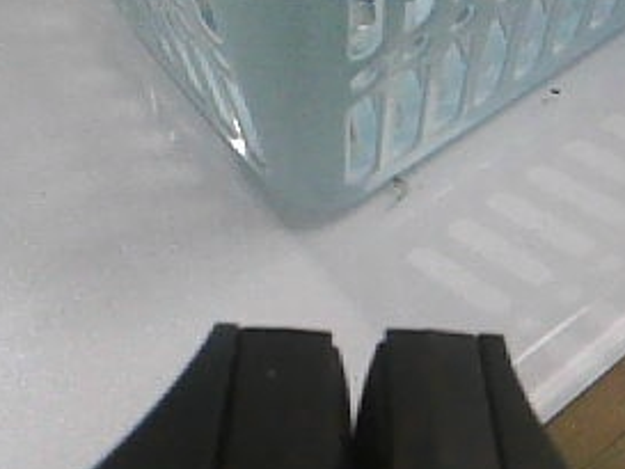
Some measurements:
Along the camera's viewing axis, the spot at (26, 42) is 466 millimetres out.
Relative to the camera, the spot at (603, 136) sits at a depth of 424 millimetres.
From the viewpoint of this photo, the spot at (385, 252) is 406 millimetres away.
In this image, the depth of the spot at (527, 163) is roughly 420 millimetres.
From the look of it, the spot at (195, 456) is 91 millimetres from the camera.
The spot at (53, 35) sits 466 millimetres from the camera.
The z-distance from the camera to the spot at (516, 67) is 421 millimetres.
